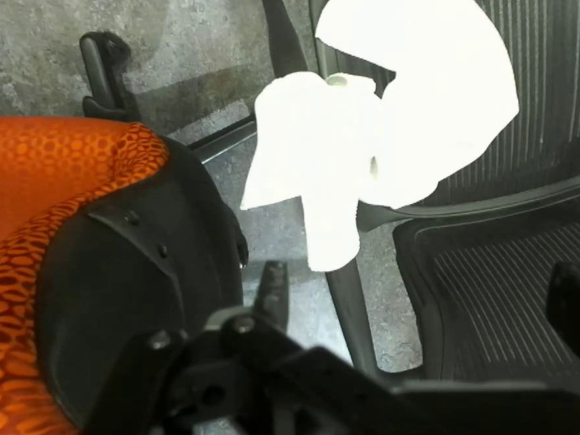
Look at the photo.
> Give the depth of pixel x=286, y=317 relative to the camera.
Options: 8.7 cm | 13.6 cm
13.6 cm
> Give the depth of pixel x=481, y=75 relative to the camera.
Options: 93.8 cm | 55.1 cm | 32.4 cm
55.1 cm
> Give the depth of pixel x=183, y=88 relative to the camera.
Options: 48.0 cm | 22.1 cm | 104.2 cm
104.2 cm
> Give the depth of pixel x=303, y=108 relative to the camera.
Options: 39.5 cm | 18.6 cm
39.5 cm
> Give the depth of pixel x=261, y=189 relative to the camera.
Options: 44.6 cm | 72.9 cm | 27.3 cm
44.6 cm
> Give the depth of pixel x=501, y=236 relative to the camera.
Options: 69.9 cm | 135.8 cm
69.9 cm
